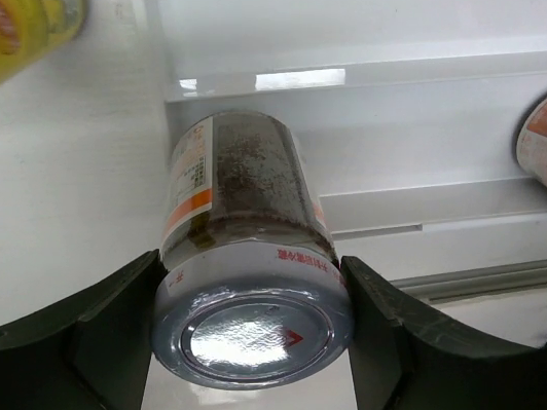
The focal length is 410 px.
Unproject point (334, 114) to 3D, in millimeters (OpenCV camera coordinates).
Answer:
(33, -49, 222)

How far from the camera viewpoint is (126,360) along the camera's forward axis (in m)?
0.107

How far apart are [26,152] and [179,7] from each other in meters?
0.113

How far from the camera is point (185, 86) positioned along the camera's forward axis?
0.200m

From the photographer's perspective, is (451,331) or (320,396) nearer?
(451,331)

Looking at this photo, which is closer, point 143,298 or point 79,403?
point 79,403

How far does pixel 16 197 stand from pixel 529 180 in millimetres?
314

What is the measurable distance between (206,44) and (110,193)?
0.103 m

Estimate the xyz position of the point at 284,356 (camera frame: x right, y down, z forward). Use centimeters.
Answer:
(0.3, 4.7, 12.3)

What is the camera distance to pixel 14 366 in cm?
6.1

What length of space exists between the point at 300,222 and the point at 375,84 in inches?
4.83

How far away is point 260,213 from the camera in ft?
0.399

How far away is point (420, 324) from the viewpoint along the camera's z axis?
0.082 m

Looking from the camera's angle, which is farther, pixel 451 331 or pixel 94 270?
pixel 94 270

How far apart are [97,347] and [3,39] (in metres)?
0.086

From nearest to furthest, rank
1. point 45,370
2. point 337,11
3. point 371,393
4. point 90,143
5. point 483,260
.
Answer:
1. point 45,370
2. point 371,393
3. point 337,11
4. point 90,143
5. point 483,260

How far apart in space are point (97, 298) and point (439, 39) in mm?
199

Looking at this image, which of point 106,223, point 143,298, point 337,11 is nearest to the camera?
point 143,298

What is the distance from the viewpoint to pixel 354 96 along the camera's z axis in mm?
217

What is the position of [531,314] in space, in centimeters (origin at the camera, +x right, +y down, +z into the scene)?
(23.2, 9.9, 36.0)

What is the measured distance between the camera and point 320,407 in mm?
397

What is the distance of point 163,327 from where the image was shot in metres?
0.109

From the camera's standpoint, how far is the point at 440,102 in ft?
0.744
